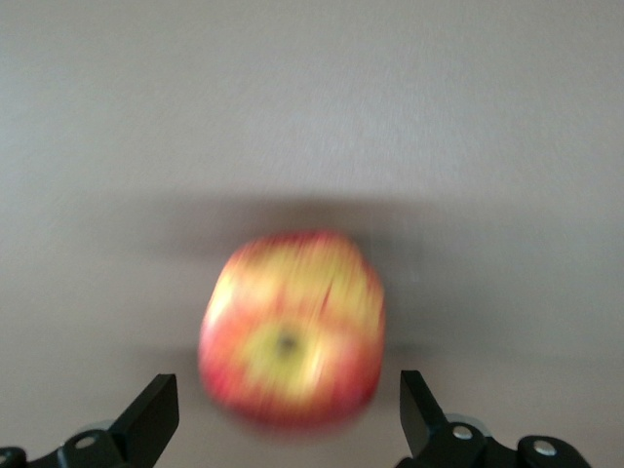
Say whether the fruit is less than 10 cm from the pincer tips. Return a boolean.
True

